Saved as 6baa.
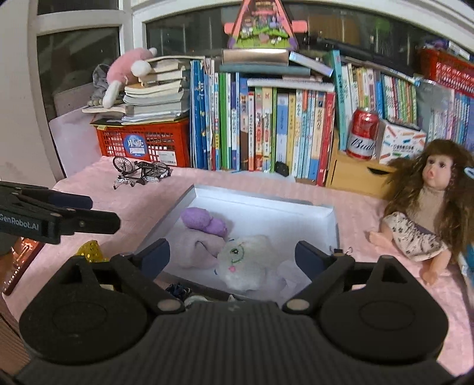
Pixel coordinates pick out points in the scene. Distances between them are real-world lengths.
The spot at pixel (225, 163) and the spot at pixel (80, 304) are 22.8 inches apart.
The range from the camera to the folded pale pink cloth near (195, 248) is 12.2 inches.
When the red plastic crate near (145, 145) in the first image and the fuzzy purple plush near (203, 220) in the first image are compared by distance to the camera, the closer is the fuzzy purple plush.
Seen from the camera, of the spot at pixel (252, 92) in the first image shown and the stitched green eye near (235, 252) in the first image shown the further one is the spot at pixel (252, 92) in the first image shown.
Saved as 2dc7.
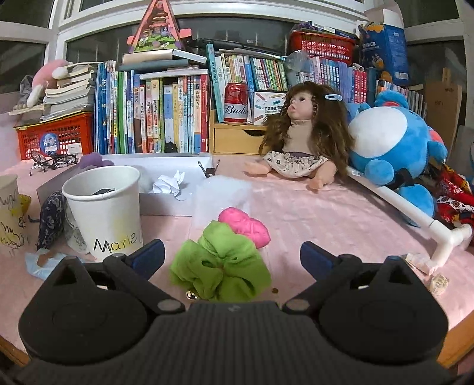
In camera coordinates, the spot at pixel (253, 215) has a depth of 12.1 inches.
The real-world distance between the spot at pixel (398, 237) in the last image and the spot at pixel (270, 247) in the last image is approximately 7.8 inches.
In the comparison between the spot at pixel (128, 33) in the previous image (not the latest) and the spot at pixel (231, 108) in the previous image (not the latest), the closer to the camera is the spot at pixel (231, 108) in the previous image (not the latest).
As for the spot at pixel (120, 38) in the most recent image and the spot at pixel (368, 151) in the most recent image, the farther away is the spot at pixel (120, 38) in the most recent image.
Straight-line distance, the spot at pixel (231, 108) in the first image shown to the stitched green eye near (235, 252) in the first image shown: 14.5 inches.
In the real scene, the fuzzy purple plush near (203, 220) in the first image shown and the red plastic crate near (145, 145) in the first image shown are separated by 15.7 inches, point to point.
